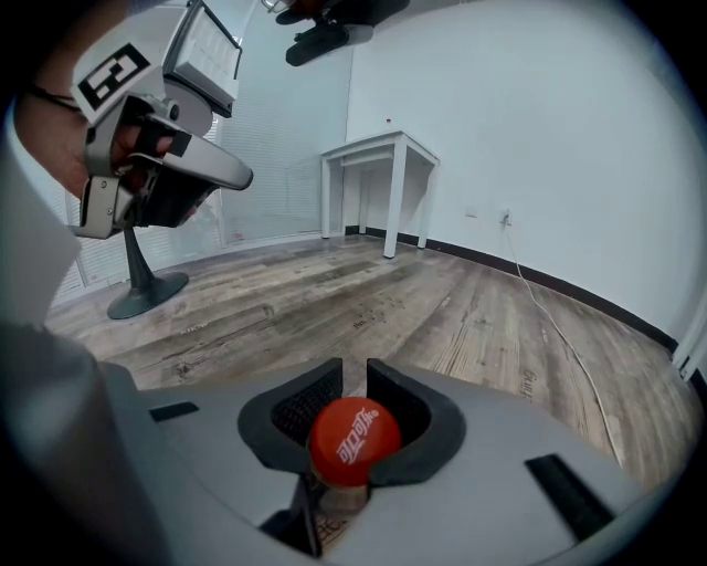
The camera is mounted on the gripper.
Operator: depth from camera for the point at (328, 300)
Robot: Approximately 0.552 m
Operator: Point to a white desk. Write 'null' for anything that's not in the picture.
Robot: (380, 149)
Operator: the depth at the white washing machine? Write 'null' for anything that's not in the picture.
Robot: null
